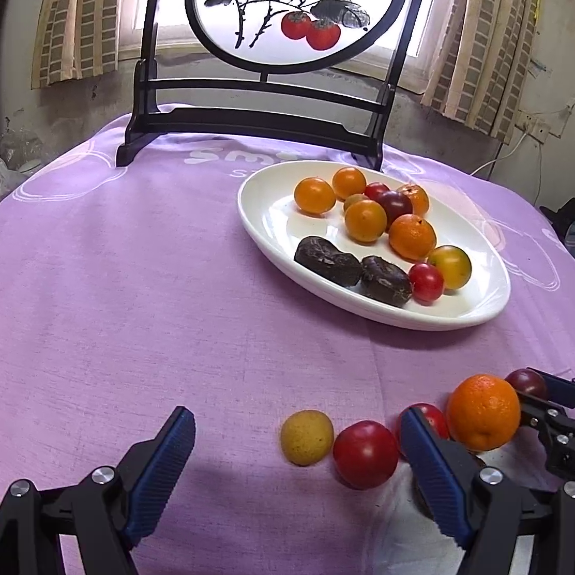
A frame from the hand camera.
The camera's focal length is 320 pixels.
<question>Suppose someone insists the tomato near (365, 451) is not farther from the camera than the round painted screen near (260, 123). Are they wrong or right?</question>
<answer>Right.</answer>
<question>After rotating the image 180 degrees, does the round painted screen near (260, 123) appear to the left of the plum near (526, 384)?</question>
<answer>No.</answer>
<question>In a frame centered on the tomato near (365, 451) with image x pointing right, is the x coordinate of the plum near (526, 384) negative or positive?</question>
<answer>Positive.</answer>
